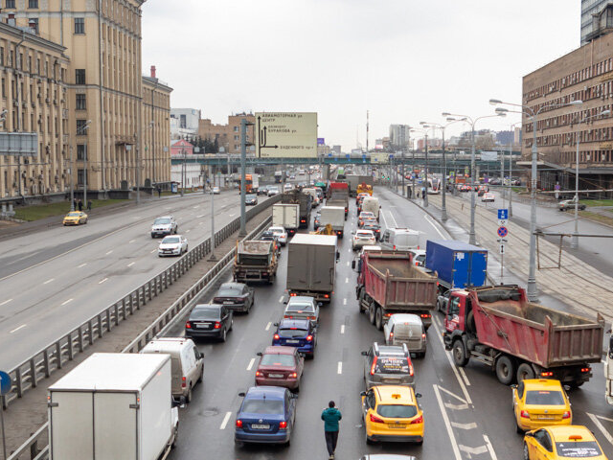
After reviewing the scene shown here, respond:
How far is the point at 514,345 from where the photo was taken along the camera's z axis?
2724 centimetres

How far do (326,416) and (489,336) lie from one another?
414 inches

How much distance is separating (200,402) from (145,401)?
29.8ft

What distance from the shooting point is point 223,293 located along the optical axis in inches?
1586

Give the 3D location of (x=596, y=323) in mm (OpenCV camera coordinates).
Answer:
(9181, 2959, 25799)

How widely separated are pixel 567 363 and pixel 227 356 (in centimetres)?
1310

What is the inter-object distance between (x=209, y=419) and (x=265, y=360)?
10.9 feet

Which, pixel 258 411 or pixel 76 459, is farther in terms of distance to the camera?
pixel 258 411

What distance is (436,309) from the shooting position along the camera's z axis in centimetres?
4125

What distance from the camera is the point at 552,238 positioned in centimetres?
6303

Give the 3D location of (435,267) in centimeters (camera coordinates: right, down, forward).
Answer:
(703, 207, 4510)

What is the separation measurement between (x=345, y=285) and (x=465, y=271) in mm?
10109

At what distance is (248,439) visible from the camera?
21.2 m

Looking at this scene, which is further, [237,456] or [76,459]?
[237,456]

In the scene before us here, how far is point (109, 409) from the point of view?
1679 cm

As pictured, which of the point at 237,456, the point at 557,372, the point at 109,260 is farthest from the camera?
the point at 109,260

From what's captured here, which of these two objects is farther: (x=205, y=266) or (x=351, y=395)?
(x=205, y=266)

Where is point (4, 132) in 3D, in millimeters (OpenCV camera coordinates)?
(-28289, -9072, 80932)

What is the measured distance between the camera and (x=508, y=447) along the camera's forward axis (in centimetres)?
2172

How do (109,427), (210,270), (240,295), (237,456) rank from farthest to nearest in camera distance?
(210,270) → (240,295) → (237,456) → (109,427)

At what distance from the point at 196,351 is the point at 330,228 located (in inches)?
1534

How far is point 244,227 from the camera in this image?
70.5 meters

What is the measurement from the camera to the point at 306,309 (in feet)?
115
